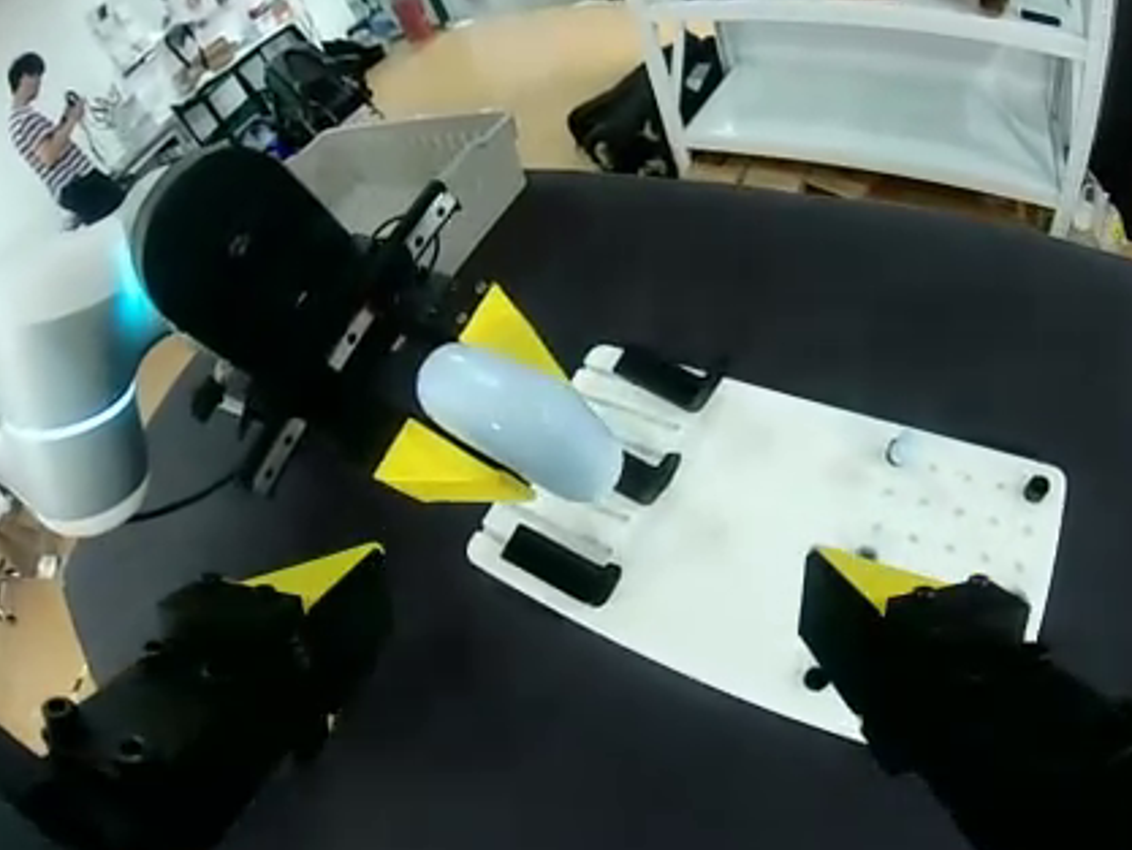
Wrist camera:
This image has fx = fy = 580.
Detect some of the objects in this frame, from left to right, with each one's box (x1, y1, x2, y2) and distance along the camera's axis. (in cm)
1. white storage box: [285, 111, 524, 274], 65.1 cm
2. white pegboard tray: [467, 348, 1067, 739], 25.8 cm
3. black backpack: [567, 35, 725, 177], 168.6 cm
4. white metal shelf: [687, 60, 1061, 209], 132.8 cm
5. cardboard box: [687, 152, 747, 185], 162.4 cm
6. cardboard box: [744, 160, 806, 193], 154.4 cm
7. cardboard box: [801, 166, 874, 198], 148.1 cm

